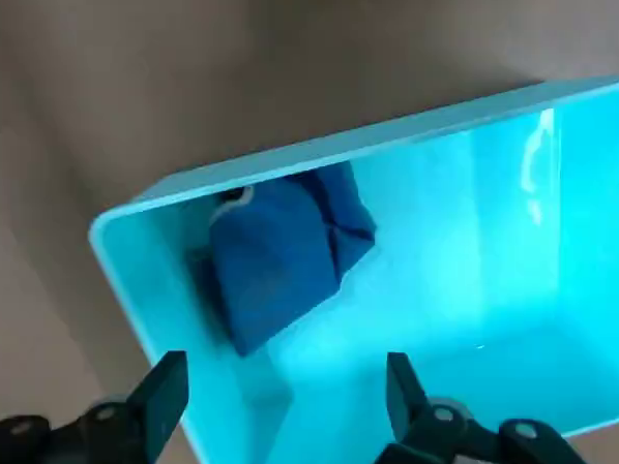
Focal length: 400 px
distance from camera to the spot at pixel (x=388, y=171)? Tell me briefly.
The spot at pixel (x=388, y=171) sits about 30.1cm away.
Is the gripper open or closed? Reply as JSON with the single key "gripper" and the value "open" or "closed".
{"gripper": "open"}
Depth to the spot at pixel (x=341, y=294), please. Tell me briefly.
About 33.3cm.
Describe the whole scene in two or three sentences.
A bright turquoise bin sits at an angle on a plain brownish surface, with a folded dark blue cloth in one corner. Two black gripper fingers reach in from the bottom edge of the photo. The rest of the visible bin interior looks empty, with a glossy reflection on its far right side.
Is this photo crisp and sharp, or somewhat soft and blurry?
The photo is somewhat soft and blurry.
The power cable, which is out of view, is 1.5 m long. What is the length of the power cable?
The power cable is 1.5 m long.
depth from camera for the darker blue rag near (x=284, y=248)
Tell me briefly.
The depth is 27.3cm.
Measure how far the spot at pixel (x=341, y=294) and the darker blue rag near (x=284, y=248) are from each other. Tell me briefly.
It comes to 8.4cm.
